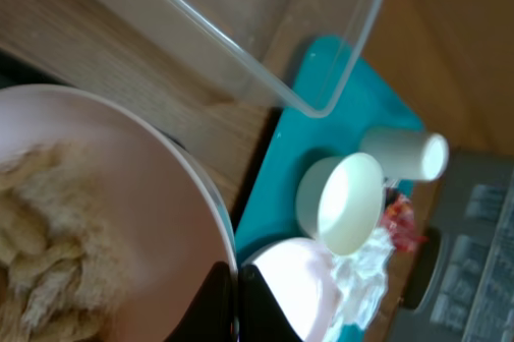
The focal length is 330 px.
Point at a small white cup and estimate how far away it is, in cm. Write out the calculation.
Location: (339, 198)
Opposite edges: (313, 237), (370, 157)
Span in pixels = √((370 - 313)² + (237 - 157)²) = 98 px
Real span ≈ 11.4 cm
Depth = focal length × real span / span in pixels = 330 × 11.4 / 98 = 38.4 cm
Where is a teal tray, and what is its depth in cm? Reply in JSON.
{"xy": [309, 138], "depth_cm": 38.3}
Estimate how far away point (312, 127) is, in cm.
38.3
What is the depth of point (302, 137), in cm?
37.6
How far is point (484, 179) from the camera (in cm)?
57.4
